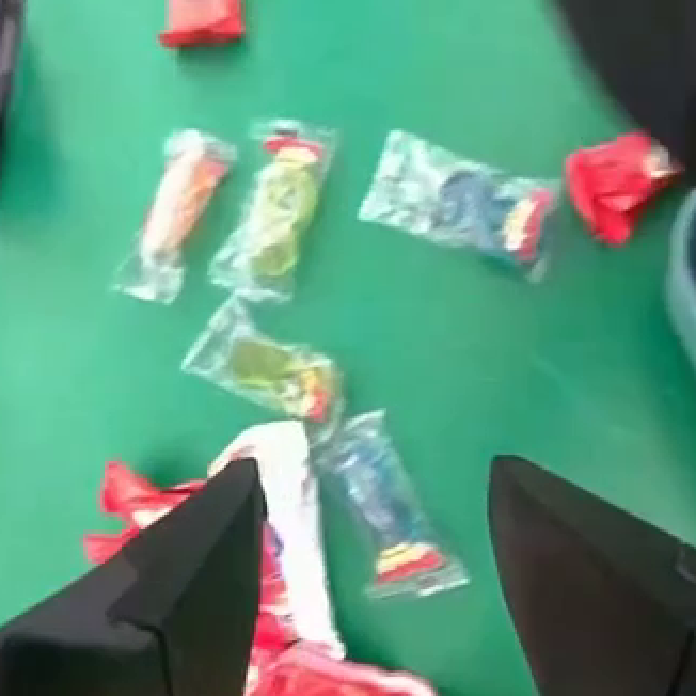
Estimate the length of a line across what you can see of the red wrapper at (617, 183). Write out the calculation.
Actual span ≈ 3.1 cm
Endpoints: (575, 151), (645, 204)
Apparent span = √((645 − 575)² + (204 − 151)²) = 88 px
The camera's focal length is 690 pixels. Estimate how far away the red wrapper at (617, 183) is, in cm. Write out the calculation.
Distance from the camera = focal length × actual span ÷ apparent span = 690 × 3.1 ÷ 88 = 24.3 cm
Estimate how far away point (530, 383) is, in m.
0.261
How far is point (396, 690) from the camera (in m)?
0.249
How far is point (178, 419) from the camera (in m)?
0.296
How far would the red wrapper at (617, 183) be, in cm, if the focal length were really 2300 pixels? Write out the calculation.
Distance from the camera = focal length × actual span ÷ apparent span = 2300 × 3.1 ÷ 88 = 81.0 cm
